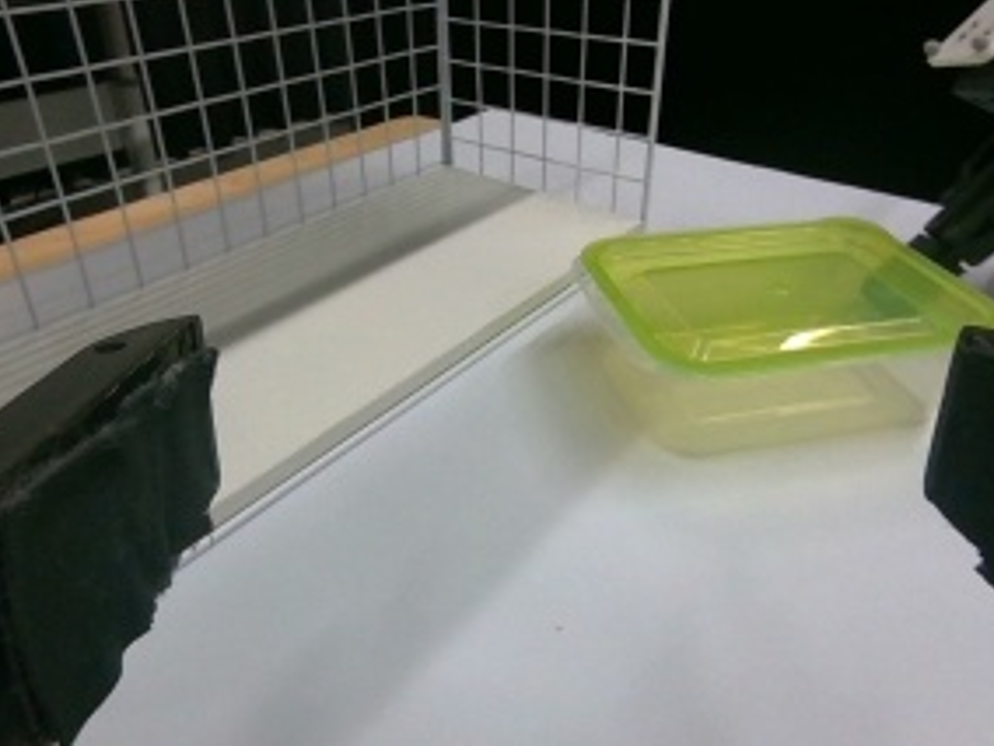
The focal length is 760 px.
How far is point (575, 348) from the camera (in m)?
0.361
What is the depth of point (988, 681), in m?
0.214
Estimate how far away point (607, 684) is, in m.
0.212
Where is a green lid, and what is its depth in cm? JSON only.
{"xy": [792, 295], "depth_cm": 35.7}
